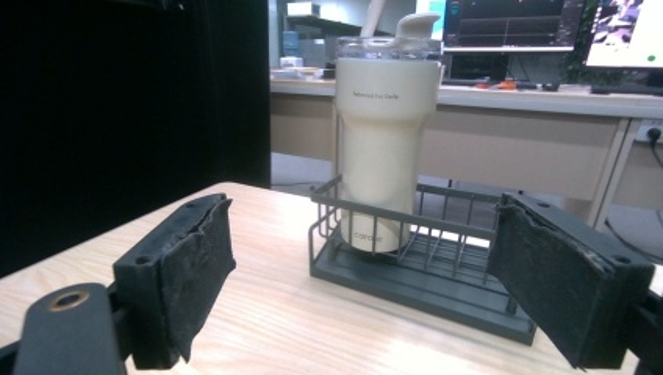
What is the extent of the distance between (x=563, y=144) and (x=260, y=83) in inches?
50.41

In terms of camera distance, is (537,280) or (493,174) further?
(493,174)

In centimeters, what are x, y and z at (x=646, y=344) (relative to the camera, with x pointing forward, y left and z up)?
(6.2, -5.8, -2.9)

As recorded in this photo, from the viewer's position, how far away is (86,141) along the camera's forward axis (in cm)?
114.6

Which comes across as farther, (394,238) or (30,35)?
(30,35)

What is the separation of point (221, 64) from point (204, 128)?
0.304 m

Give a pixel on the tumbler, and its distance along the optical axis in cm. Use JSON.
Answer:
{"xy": [385, 132], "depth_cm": 30.9}

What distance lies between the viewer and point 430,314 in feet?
1.112

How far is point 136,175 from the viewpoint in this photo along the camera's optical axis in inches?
52.96

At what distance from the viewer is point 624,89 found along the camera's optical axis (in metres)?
1.431

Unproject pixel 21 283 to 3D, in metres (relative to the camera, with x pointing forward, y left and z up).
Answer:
(0.381, 0.349, -0.108)

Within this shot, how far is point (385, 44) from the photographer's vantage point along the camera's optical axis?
29.2cm

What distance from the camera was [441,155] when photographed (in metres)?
1.584

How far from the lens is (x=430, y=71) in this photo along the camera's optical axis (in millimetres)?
293

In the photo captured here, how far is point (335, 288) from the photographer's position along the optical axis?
0.378m

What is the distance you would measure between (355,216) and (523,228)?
266 mm

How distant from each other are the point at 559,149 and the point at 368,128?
1.404 meters

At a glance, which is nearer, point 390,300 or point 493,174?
point 390,300
